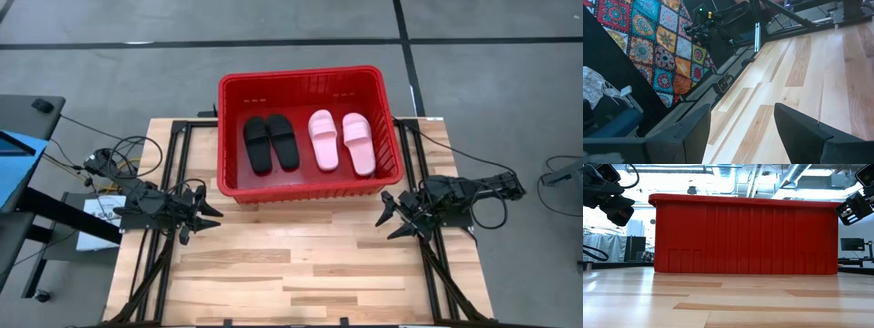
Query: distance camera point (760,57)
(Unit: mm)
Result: 644mm
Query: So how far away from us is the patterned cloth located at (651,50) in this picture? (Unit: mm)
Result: 2133mm
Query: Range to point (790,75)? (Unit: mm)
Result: 439mm
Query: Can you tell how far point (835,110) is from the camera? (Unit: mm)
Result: 282mm
